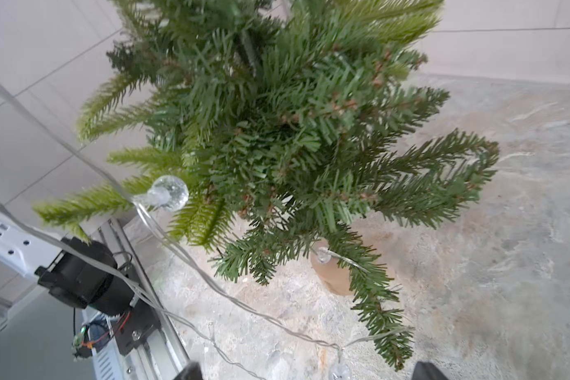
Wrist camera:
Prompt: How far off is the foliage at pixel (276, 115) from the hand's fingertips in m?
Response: About 0.132m

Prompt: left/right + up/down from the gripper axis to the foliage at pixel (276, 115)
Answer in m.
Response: 0.020m left; 0.064m up

